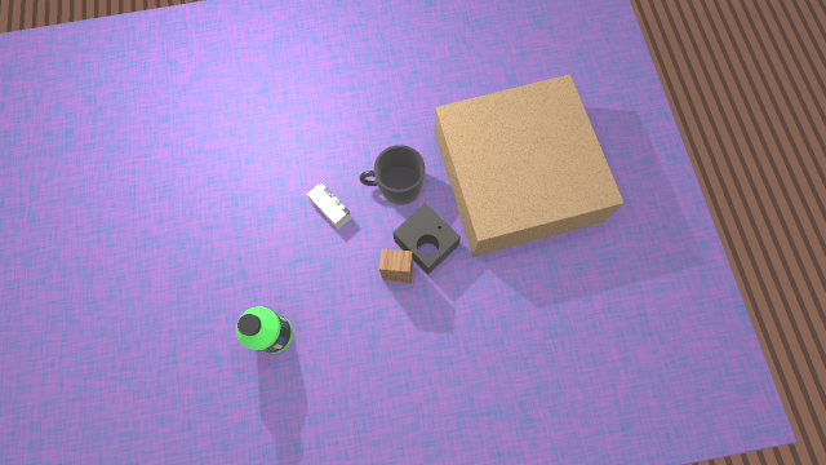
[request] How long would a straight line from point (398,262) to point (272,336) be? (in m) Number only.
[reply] 0.214
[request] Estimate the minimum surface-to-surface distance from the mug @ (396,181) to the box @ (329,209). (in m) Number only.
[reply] 0.049
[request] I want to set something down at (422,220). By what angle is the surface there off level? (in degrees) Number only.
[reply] 0
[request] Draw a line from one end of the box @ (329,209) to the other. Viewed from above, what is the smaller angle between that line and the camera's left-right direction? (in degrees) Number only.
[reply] 47
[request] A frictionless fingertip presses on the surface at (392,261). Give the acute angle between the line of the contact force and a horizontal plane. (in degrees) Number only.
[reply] 90
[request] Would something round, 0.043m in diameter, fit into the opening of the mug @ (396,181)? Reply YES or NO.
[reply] YES
